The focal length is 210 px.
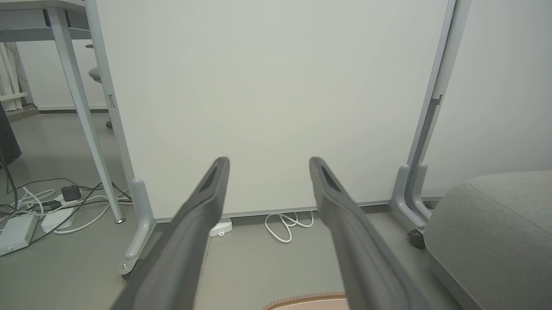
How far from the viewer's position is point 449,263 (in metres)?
0.511

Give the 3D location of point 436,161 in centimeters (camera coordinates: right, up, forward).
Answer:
(63.5, -5.4, 81.8)

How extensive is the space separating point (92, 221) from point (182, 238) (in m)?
1.085

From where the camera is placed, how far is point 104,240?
0.747 meters

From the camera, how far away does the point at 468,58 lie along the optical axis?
668 mm

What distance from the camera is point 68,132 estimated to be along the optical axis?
1.893 meters

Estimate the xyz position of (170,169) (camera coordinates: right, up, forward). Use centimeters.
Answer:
(-34.3, -6.9, 68.0)

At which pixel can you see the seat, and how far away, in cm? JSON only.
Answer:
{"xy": [496, 232], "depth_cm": 41.2}

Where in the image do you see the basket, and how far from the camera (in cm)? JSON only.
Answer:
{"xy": [304, 297], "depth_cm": 42.6}

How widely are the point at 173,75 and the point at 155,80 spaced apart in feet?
0.172

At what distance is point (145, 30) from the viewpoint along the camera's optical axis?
0.527 metres

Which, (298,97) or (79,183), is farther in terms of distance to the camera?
(79,183)

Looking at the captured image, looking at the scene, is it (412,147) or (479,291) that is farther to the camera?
(412,147)

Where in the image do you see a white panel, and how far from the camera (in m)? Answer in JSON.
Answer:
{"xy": [276, 85], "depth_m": 0.624}

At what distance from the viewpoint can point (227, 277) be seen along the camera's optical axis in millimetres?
629

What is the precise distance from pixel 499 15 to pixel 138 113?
1.159 meters

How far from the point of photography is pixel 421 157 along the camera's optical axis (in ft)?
2.613

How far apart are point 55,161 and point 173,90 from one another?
1435 mm

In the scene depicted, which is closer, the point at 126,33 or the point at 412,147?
the point at 126,33

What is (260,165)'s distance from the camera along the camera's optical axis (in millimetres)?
718
